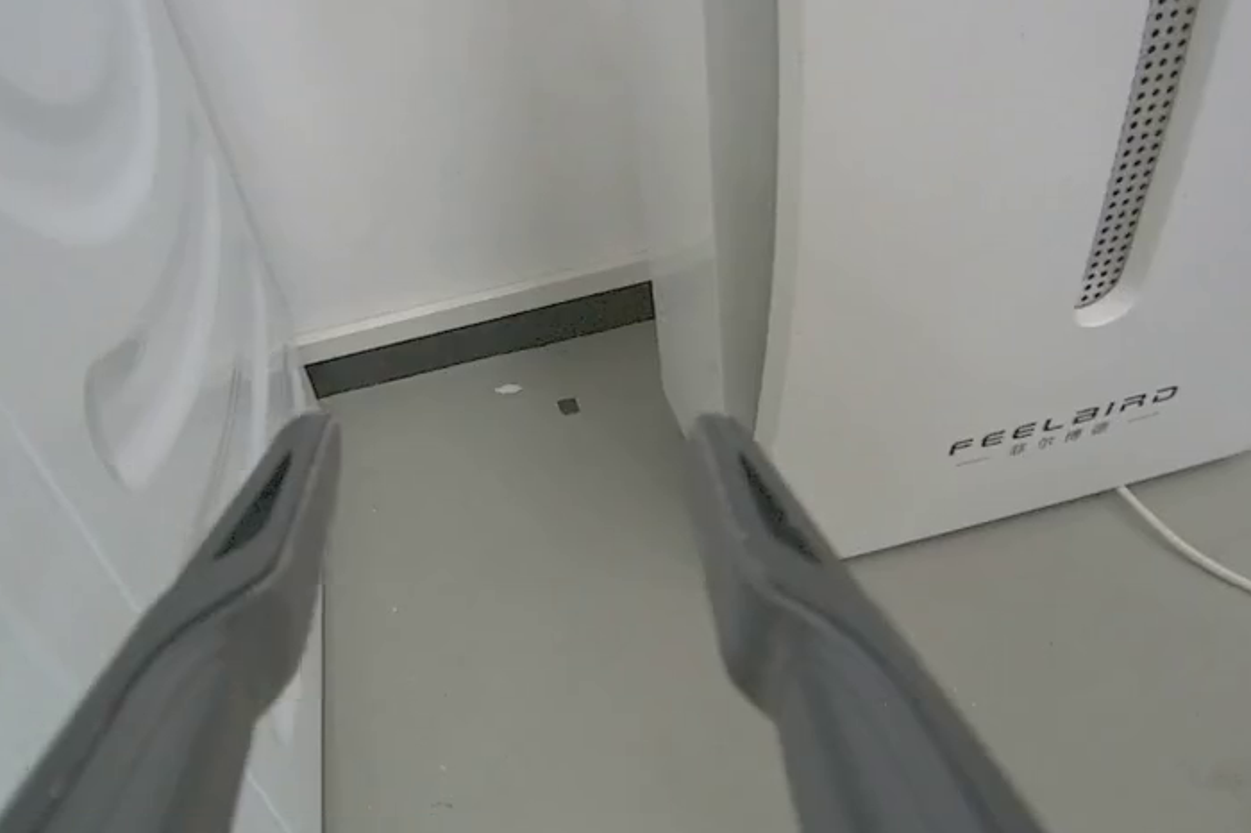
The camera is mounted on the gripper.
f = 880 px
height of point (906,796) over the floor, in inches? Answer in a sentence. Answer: It's 16.8 inches up.
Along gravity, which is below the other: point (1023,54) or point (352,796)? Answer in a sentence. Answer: It's point (352,796).
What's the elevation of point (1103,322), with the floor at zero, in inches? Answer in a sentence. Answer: It's 7.0 inches up.
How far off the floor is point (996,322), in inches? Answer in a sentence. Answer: Its height is 7.7 inches.
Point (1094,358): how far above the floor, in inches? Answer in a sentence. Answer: It's 5.9 inches up.
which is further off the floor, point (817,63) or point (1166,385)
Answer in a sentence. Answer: Point (817,63) is higher.
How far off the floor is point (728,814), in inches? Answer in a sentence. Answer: Its height is 0.0 inches.
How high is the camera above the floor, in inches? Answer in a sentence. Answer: It's 19.7 inches up.
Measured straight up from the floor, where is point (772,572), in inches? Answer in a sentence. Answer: It's 16.8 inches up.
